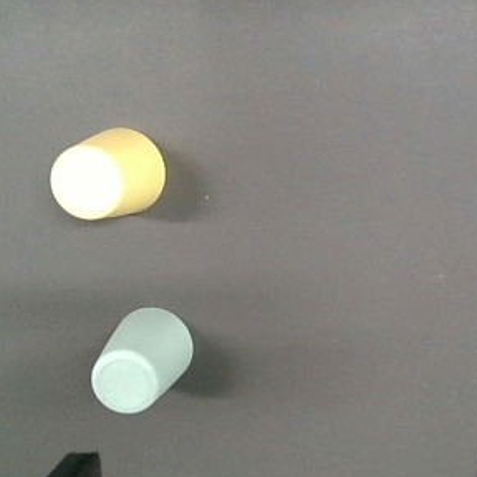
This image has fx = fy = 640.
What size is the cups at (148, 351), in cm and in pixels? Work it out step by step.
Actual size ≈ 10.2 cm
Opposite edges: (106, 405), (176, 317)
Size in the image = sqrt((176 - 106)^2 + (405 - 317)^2) = 112 px
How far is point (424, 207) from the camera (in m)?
0.569
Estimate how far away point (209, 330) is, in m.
0.601
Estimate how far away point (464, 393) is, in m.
0.610
